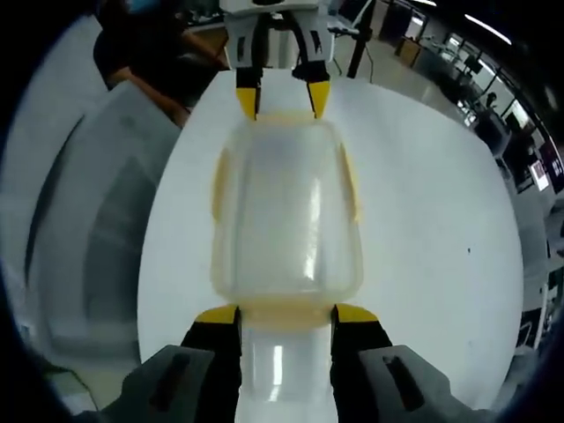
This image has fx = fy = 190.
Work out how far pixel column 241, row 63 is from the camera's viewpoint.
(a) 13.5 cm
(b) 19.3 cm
a
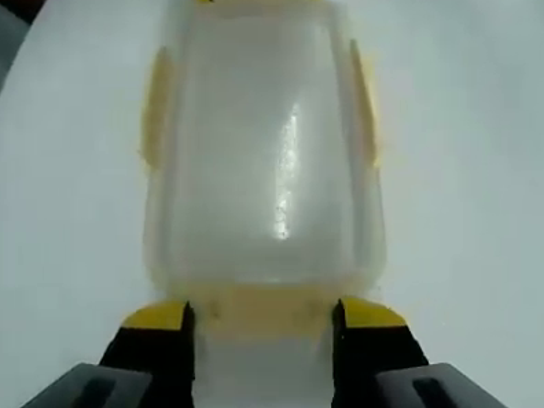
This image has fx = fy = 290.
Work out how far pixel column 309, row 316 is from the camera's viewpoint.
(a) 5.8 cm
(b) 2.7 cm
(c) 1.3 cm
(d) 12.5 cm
d
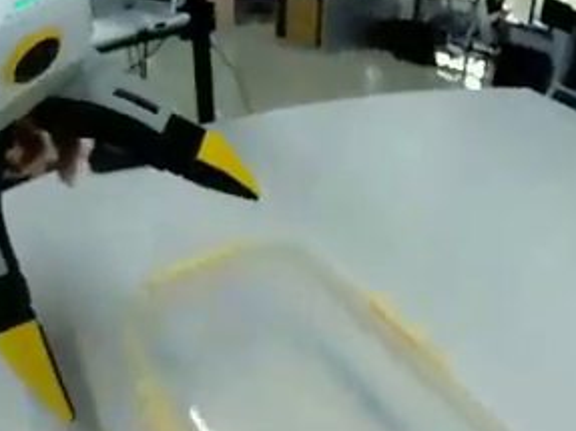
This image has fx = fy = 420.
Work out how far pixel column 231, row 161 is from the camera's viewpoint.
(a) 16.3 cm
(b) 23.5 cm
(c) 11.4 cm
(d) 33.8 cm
b
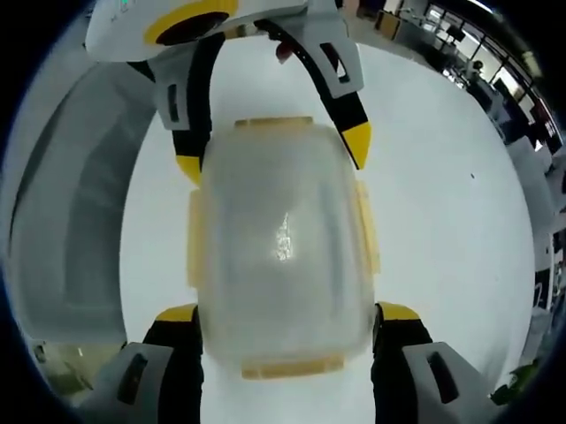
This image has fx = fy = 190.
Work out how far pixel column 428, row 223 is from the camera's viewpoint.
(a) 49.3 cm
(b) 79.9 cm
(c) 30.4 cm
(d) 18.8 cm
d
